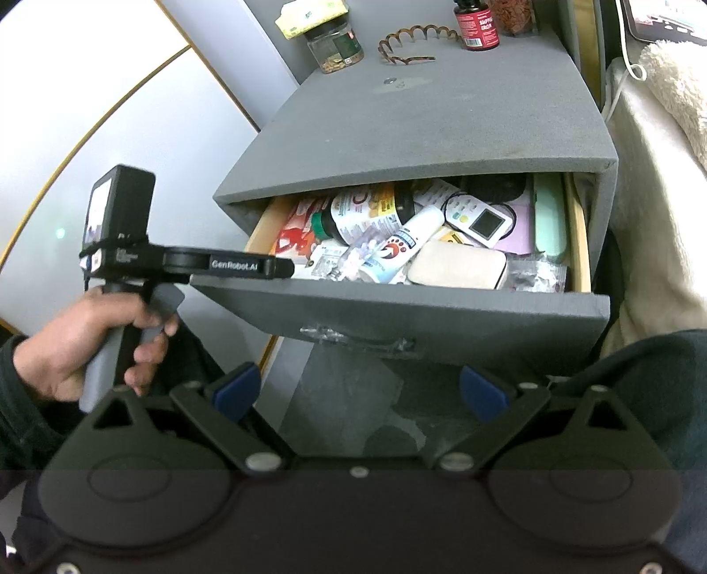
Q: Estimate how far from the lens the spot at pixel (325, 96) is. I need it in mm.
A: 475
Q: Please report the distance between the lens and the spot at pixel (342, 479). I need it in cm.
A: 5.1
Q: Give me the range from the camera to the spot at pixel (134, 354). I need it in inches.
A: 8.2
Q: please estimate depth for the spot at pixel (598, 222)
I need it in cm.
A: 25.5
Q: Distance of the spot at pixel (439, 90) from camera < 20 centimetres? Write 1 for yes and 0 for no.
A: 0
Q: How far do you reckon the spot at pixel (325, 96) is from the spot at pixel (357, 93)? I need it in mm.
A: 75
